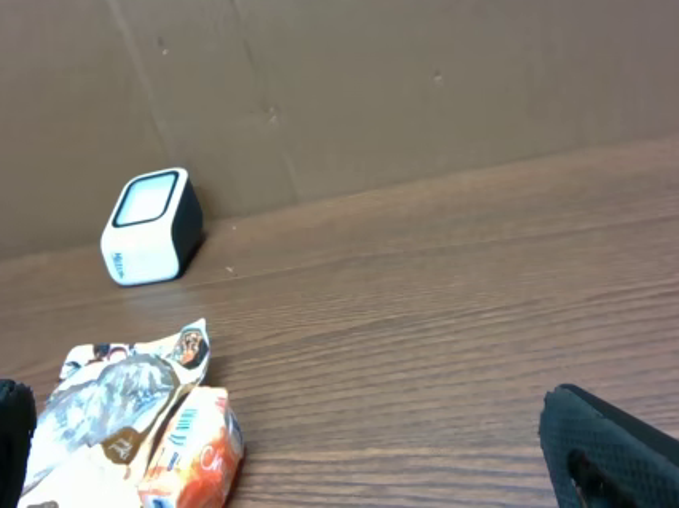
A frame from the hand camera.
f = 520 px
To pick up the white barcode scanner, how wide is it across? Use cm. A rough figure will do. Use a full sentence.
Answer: The real-world width of the white barcode scanner is close to 12 cm.
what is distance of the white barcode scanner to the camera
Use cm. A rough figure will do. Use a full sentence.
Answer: The white barcode scanner appears at a camera distance of 56 cm.
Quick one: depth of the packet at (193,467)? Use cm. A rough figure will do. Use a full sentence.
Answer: The distance from the camera to the packet at (193,467) is 28 cm.
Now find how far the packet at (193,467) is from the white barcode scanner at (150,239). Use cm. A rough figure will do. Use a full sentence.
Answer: The packet at (193,467) lies at a distance from the white barcode scanner at (150,239) of about 32 cm.
